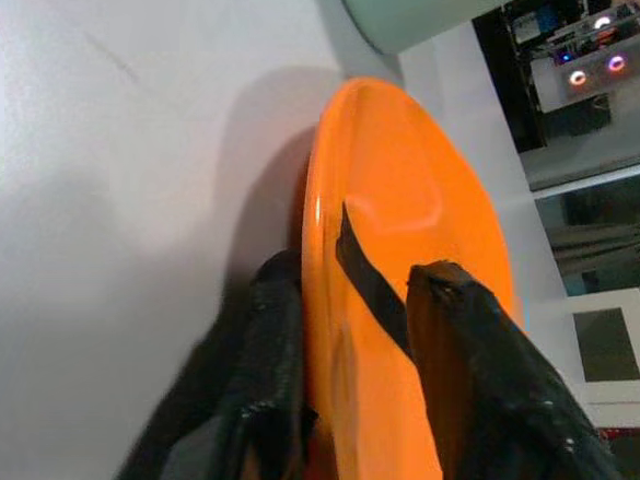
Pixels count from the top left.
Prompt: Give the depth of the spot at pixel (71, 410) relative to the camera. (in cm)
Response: 6.9 cm

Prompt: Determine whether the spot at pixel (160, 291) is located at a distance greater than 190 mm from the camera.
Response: No

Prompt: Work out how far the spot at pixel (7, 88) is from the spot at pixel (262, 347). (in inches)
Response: 2.3 in

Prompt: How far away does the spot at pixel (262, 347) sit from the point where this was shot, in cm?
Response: 6.8 cm

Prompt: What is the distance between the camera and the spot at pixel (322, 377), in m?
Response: 0.079 m

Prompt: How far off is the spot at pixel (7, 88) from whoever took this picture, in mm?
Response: 72 mm

